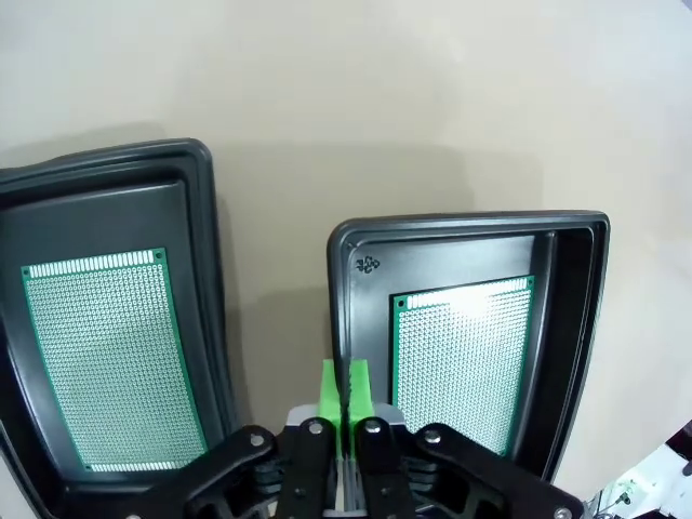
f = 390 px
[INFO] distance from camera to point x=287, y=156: 17 centimeters
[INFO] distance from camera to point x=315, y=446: 10 centimeters
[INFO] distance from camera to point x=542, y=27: 20 centimeters
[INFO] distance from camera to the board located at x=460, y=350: 17 centimeters
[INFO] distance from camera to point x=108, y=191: 15 centimeters
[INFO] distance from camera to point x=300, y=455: 9 centimeters
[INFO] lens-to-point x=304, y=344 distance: 19 centimeters
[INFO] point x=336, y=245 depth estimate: 11 centimeters
